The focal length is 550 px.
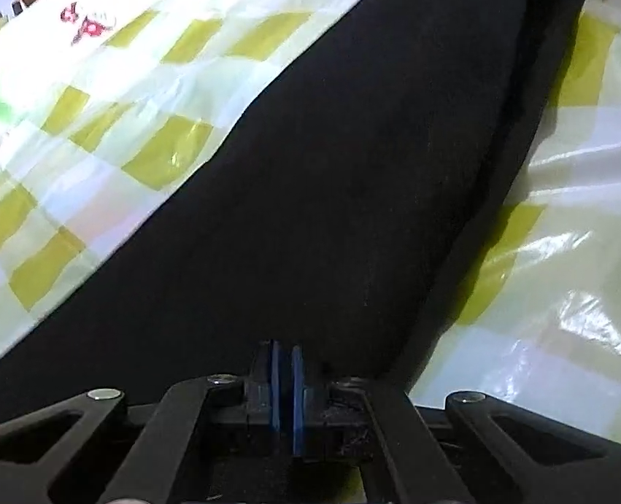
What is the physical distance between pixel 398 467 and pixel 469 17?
0.685 feet

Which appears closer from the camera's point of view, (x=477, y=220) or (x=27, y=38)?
(x=477, y=220)

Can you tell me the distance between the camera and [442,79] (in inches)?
8.13

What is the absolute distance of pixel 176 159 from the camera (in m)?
0.32

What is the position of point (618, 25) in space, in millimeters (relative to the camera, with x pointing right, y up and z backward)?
(141, 100, -202)

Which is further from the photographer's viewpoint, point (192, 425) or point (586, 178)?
point (586, 178)

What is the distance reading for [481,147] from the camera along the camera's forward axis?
0.19 m

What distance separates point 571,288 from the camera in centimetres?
15.4

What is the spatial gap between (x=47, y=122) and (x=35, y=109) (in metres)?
0.06

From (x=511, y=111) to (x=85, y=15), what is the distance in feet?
2.16

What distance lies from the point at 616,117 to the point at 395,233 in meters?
0.10

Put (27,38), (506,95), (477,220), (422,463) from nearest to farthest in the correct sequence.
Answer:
(422,463) < (477,220) < (506,95) < (27,38)

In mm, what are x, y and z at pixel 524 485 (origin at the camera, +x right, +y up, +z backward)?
(29, -32, -65)

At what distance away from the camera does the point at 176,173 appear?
0.31m

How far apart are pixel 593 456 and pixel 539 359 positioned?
0.07 meters

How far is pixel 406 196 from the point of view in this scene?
18.3 cm

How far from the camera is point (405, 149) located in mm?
192

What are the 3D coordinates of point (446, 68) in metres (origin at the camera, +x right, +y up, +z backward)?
(0.056, 0.075, -0.210)

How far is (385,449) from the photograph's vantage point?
0.251ft

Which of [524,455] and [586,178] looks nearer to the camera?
[524,455]

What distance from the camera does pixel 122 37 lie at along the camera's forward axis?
1.655 ft

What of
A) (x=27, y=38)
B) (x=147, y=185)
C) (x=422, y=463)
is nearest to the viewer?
(x=422, y=463)

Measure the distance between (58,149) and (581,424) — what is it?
1.411 feet
